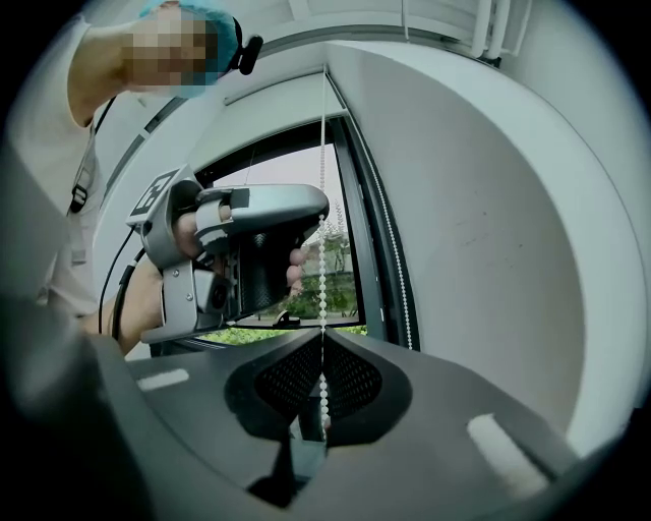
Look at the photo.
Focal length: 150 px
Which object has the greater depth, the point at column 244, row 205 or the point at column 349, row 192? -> the point at column 349, row 192
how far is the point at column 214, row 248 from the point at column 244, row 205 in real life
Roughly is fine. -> Roughly 5 cm in a straight line.
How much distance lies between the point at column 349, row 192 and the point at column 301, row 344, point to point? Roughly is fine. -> It comes to 34 cm.
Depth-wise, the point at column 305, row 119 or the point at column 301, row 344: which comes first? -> The point at column 301, row 344 sits closer.
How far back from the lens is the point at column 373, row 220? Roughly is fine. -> Close to 30 cm.
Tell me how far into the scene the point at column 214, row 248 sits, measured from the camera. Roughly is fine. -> 11 cm or so.
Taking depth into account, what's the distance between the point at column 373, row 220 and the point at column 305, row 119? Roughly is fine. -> Just about 42 cm.
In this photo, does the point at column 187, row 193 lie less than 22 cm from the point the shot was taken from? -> yes
